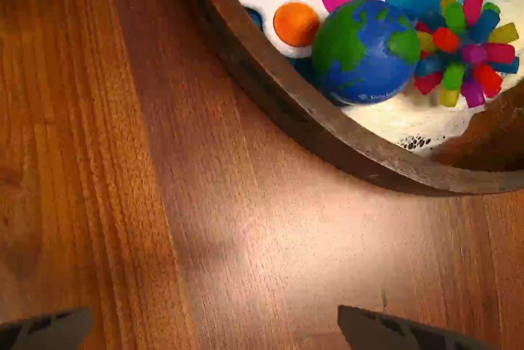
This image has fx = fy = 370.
(1) Could you tell me whether the blue-green globe ball would fit into a gap 3.4 centimetres wide? Write 1 for yes and 0 for no.
Solution: 0
